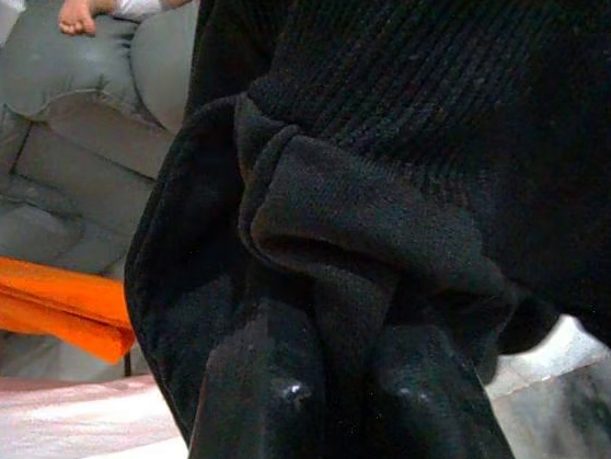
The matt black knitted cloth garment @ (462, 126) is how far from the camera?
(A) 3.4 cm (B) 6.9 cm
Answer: B
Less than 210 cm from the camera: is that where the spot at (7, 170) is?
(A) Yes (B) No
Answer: A
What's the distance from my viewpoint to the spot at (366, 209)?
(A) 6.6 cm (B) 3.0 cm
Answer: A
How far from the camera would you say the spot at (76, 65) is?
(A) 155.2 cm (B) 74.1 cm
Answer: B
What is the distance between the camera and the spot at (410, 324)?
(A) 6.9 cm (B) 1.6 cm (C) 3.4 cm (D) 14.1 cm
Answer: A
